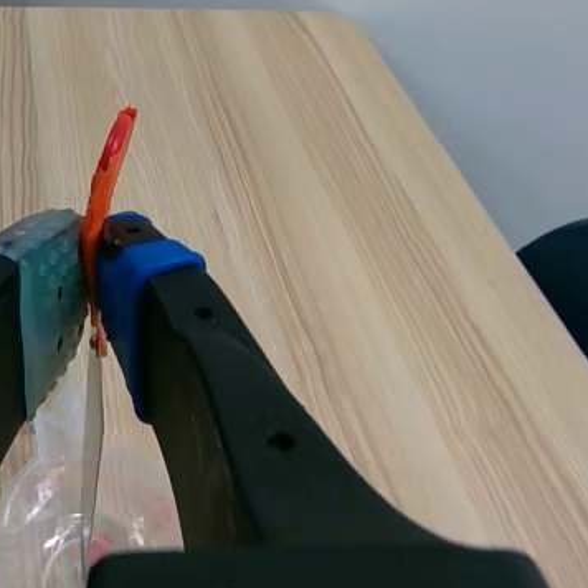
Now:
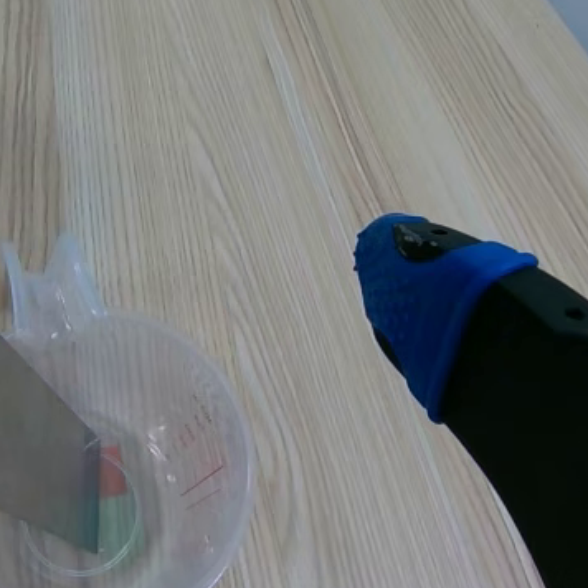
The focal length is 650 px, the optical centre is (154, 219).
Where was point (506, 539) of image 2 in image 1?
out of view
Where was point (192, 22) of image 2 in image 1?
[156, 185]
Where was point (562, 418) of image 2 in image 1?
on the gripper
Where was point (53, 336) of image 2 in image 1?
[62, 459]
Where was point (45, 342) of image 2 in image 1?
[57, 466]
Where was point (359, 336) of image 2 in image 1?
hidden
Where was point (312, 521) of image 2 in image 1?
hidden
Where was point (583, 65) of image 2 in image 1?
[467, 197]
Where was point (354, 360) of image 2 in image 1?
hidden
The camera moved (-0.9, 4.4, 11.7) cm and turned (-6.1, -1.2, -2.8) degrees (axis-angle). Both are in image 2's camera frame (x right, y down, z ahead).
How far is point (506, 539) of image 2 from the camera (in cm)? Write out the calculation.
Match in image 1: out of view, so can't triangulate
Depth by eye ~ 26.6 cm
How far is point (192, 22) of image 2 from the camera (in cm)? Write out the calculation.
Match in image 1: (156, 185)
Lens distortion: small
With the camera's turn undone = (156, 185) rotated by (6.1, 1.2, 2.8) degrees = (173, 115)
Disparity in y = 115 - 22 = 93 px
Pixels from centre = 115 - 219 = -104 px
Depth = (focal length * move down - pixels from centre * move ahead) / disparity = (650 * 4.4 - (-104) * 11.7) / 93 = (2860 - (-1216.8)) / 93 = 4076.8 / 93 = 43.8 cm
